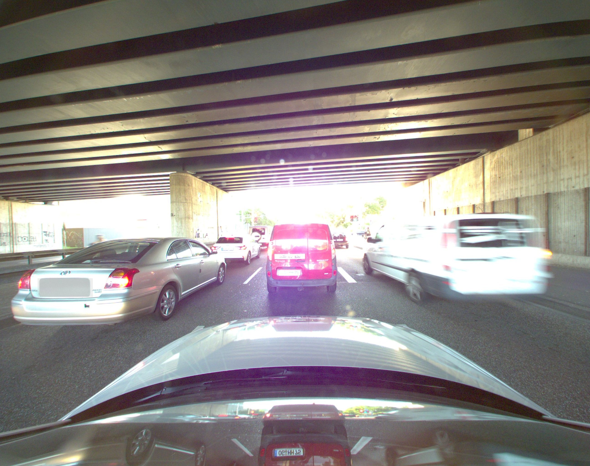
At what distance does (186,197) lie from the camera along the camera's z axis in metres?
12.6

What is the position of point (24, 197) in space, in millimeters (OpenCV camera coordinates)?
(-25166, -3074, 20210)

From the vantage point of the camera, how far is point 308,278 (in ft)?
16.9

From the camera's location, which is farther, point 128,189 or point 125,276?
point 128,189

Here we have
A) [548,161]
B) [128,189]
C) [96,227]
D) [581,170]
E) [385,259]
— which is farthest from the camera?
[96,227]

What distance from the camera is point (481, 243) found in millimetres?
3693

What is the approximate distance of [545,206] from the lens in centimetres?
763

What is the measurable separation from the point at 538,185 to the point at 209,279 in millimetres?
11399

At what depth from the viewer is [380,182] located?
18125 mm

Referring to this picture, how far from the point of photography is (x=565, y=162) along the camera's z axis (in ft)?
23.1

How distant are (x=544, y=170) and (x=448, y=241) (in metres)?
7.46

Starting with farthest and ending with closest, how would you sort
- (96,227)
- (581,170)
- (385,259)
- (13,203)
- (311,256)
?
(96,227), (13,203), (581,170), (385,259), (311,256)

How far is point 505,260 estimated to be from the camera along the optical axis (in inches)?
141

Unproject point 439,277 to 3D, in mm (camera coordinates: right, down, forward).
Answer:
(2494, 796, 3914)

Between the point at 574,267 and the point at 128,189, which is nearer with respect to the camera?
the point at 574,267

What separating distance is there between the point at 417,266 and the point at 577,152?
23.3ft

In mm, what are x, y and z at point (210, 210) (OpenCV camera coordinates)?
(-6204, -1472, 15440)

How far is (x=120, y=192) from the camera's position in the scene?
1960 cm

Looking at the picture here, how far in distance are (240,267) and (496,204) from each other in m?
11.5

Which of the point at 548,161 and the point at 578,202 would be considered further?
the point at 548,161

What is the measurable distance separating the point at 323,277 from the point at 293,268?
28.8 inches

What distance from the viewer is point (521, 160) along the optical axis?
8.47 m

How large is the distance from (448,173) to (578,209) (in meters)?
6.51
